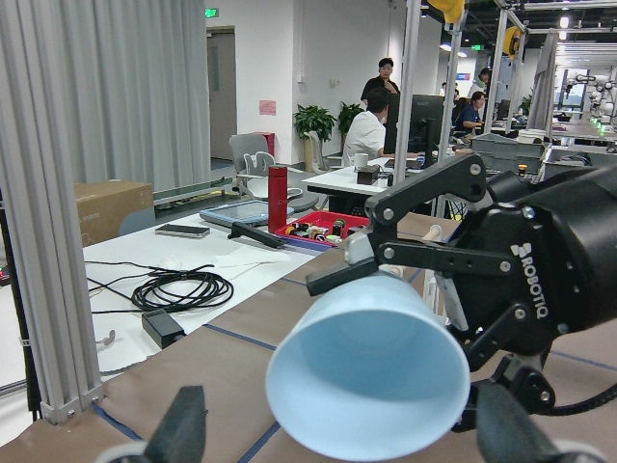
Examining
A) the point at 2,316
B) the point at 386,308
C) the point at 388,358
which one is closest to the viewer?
the point at 386,308

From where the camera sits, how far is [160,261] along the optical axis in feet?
3.74

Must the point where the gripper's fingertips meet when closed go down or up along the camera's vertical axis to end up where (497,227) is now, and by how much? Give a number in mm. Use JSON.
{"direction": "up", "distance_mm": 61}

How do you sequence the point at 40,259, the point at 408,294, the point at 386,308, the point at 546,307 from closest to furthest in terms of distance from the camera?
the point at 386,308, the point at 408,294, the point at 546,307, the point at 40,259

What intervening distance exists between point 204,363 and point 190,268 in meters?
0.51

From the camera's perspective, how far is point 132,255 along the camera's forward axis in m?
1.17

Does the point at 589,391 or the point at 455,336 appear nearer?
the point at 455,336

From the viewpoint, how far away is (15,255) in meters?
0.46

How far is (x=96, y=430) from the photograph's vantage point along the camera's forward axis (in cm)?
50.3

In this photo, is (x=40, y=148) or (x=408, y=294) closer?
(x=408, y=294)

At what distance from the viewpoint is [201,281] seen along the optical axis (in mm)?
1034

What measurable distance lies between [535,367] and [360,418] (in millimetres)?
99

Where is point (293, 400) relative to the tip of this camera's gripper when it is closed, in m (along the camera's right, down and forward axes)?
(-0.021, 0.026, 0.062)

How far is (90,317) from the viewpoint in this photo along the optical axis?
50.4 centimetres

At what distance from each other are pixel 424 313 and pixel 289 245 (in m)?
1.13

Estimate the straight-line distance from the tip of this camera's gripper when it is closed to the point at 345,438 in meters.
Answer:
0.07

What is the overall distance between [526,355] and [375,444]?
93mm

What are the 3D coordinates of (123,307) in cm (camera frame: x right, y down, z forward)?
(-38.2, 15.1, 91.3)

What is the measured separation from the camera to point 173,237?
1.31 meters

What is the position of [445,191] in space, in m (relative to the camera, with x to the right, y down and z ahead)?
(0.069, -0.021, 0.229)

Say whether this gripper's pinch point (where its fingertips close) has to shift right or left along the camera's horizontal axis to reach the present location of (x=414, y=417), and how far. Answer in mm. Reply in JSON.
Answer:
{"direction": "right", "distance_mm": 38}

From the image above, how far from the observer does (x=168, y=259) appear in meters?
1.16

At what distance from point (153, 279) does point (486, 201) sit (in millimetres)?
923

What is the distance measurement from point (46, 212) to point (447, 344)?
1.374ft

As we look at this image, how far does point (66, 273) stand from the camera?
47.8cm

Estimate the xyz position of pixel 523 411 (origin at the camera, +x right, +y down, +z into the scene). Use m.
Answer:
(0.060, 0.050, 0.126)

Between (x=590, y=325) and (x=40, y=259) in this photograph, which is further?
(x=40, y=259)
